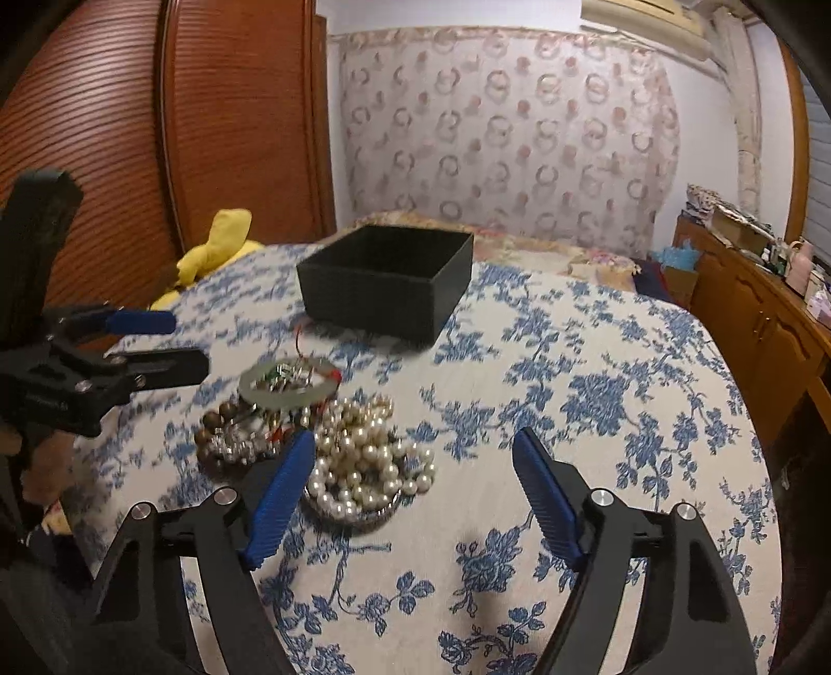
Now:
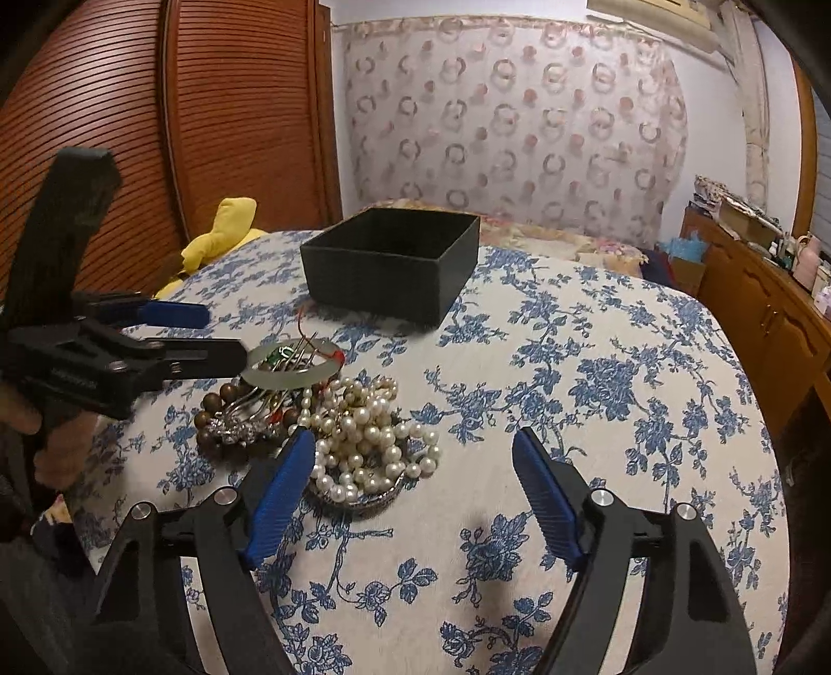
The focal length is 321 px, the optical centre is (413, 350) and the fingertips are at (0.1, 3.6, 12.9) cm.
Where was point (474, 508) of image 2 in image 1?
[470, 523]
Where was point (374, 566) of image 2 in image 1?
[373, 580]
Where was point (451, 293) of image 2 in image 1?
[445, 309]
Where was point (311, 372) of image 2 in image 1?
[309, 391]
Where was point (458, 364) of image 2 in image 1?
[453, 383]
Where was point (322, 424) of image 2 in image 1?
[321, 443]
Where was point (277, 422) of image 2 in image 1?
[277, 440]
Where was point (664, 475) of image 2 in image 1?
[654, 487]
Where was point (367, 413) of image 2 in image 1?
[365, 433]
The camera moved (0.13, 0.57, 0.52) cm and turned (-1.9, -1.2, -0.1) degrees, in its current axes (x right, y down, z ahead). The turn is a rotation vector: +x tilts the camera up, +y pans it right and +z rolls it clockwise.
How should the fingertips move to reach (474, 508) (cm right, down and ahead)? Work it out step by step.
Same point in image 1: (470, 523)
Lens distortion: too large to triangulate
Depth: about 13.8 cm
Right of the camera: about 2.9 cm
Down from the camera: about 7.6 cm
From the fingertips = (right, down, depth) - fingertips = (2.9, 7.6, 13.8) - (0.1, 3.6, 12.9) = (2.8, 4.0, 0.9) cm
Between the fingers? no
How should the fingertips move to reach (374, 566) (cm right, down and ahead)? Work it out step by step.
Same point in image 1: (373, 580)
Lens distortion: too large to triangulate
Depth: about 11.7 cm
Right of the camera: about -1.7 cm
Down from the camera: about 9.5 cm
From the fingertips = (right, down, depth) - fingertips = (-1.7, 9.5, 11.7) - (0.1, 3.6, 12.9) = (-1.8, 5.9, -1.2) cm
Between the fingers? no
